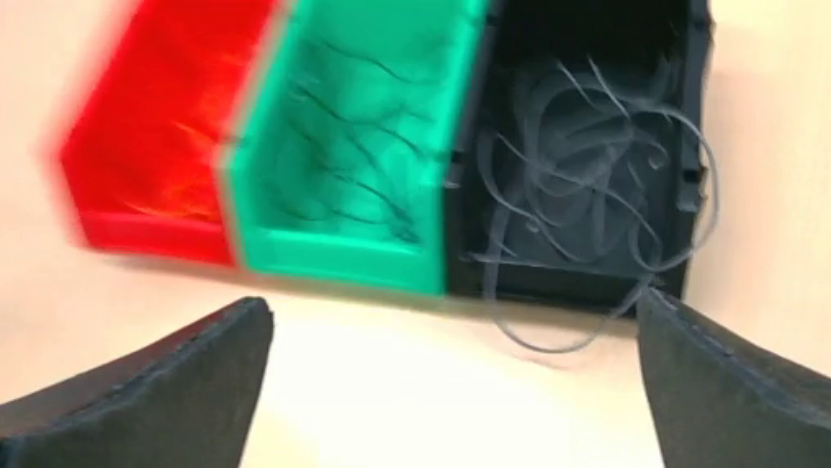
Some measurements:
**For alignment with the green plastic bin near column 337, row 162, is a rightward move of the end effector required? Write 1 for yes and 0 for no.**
0

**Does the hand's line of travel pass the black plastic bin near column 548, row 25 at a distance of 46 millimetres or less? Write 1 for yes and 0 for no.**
0

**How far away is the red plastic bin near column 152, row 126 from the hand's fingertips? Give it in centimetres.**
35.1 centimetres.

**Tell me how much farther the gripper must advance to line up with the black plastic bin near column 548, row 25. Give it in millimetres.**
262 millimetres.

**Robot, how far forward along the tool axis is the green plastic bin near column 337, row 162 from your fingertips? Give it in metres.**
0.218 metres.

